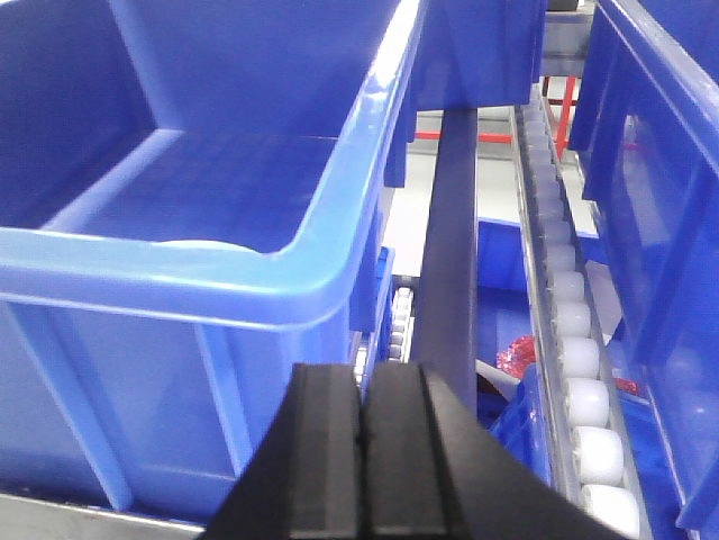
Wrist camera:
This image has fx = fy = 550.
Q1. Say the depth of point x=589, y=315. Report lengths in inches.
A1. 15.2 in

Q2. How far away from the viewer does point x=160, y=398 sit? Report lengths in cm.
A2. 20.1 cm

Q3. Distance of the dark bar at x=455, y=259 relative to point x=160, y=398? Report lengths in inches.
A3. 9.2 in

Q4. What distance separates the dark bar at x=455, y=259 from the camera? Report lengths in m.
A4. 0.384 m

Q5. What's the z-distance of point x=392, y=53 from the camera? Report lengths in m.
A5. 0.307 m

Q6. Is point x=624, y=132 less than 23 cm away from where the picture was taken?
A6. no

